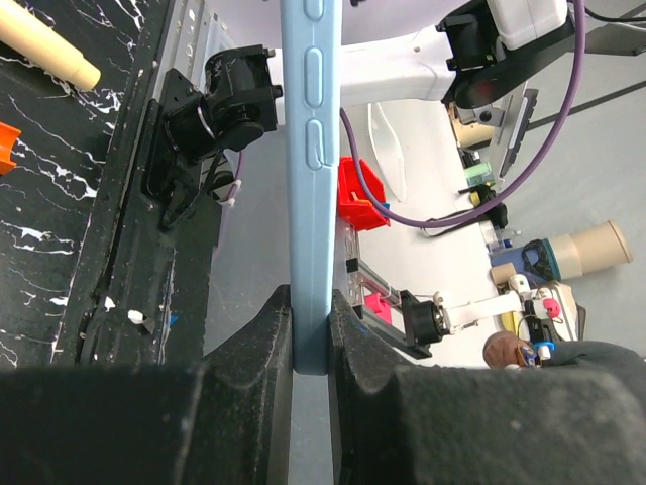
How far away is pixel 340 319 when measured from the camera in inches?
4.16

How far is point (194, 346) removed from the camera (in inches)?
16.36

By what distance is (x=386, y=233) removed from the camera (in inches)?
100.19

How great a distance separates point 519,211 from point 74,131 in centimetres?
260.0

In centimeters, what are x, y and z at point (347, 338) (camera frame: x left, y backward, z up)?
(-0.7, -9.2, -2.2)

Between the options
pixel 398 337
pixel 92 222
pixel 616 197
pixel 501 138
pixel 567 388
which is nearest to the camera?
pixel 567 388

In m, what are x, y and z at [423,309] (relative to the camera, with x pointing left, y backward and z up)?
(-0.277, -1.015, -0.164)

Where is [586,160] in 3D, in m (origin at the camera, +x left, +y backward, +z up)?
(-1.673, -2.409, 0.527)

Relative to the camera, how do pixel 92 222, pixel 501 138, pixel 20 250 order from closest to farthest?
1. pixel 20 250
2. pixel 92 222
3. pixel 501 138

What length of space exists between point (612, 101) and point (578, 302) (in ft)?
4.377

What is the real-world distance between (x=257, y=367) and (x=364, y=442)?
2.5 cm

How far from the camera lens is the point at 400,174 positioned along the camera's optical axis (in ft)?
4.386

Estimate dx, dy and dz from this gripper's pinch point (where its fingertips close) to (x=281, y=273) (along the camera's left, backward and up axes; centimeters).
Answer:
(5.1, -46.1, -2.4)

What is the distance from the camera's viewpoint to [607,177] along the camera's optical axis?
2.319 metres

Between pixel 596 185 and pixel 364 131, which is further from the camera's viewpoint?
pixel 596 185

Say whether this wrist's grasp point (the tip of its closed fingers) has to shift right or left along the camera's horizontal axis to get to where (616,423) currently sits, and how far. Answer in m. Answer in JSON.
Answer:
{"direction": "right", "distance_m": 0.026}

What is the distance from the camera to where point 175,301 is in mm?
411

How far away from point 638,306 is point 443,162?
131.1 cm

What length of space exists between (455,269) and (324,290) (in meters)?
2.318

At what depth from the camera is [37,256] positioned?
11.96 inches

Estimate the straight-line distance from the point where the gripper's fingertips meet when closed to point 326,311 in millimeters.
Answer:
35

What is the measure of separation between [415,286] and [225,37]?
1.936 m

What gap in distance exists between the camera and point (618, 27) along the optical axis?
53.3cm

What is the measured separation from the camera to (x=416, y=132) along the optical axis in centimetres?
269.3

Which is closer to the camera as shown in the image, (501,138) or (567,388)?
(567,388)

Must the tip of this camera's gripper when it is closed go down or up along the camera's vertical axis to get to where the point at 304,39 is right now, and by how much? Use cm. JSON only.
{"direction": "up", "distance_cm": 6.1}
